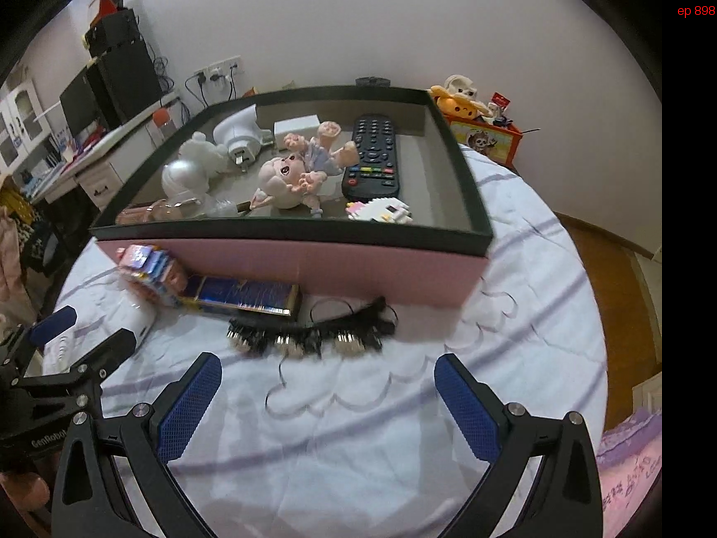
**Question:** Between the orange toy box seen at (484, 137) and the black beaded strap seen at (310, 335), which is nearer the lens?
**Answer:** The black beaded strap.

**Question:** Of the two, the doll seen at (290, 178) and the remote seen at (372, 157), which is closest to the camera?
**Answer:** The doll.

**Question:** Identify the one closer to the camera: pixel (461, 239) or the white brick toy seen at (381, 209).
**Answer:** Pixel (461, 239).

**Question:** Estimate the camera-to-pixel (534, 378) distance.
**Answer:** 105 mm.

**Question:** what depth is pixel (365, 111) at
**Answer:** 245 mm.

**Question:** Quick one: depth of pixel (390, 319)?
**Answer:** 139 mm.

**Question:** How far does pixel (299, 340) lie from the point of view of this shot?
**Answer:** 134 mm.

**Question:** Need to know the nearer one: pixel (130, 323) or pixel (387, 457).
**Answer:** Pixel (387, 457).

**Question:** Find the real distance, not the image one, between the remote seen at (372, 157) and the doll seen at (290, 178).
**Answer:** 82 mm.

